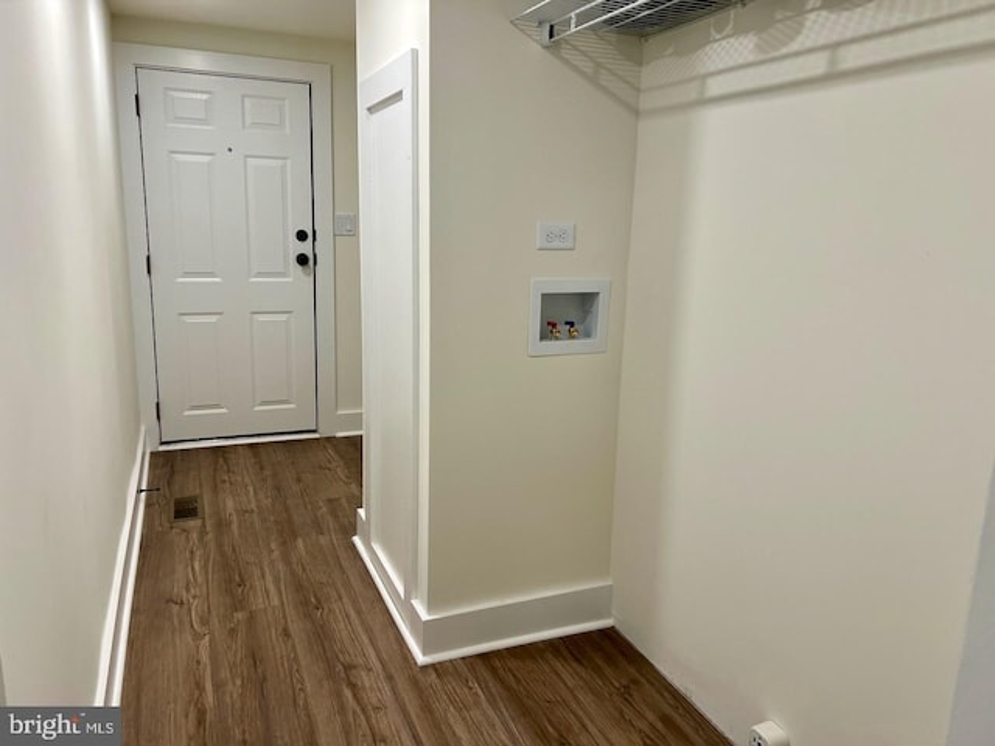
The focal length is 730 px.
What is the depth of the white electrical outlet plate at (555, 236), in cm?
216.4
